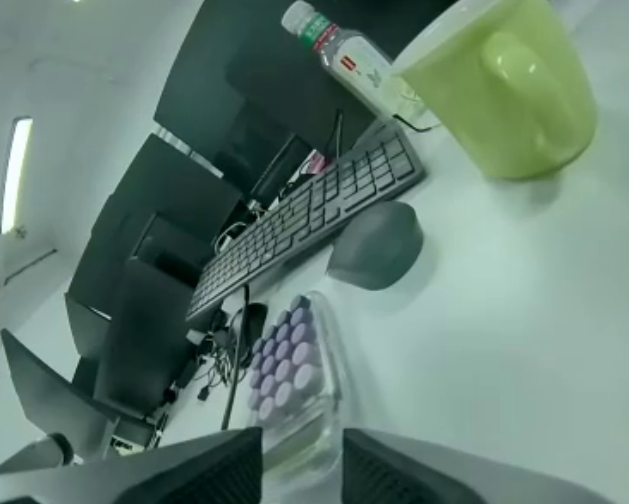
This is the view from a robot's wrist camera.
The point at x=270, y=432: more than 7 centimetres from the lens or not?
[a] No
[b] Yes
[b] Yes
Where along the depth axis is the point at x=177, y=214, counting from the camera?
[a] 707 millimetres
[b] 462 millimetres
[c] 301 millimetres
[a] 707 millimetres
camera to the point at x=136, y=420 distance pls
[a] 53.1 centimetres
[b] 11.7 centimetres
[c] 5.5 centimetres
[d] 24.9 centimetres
[a] 53.1 centimetres
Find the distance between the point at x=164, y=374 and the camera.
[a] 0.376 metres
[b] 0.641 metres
[b] 0.641 metres
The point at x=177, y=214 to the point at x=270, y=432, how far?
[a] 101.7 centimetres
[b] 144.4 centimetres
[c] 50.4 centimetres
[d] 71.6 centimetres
[d] 71.6 centimetres
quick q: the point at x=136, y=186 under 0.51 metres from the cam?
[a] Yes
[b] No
[b] No
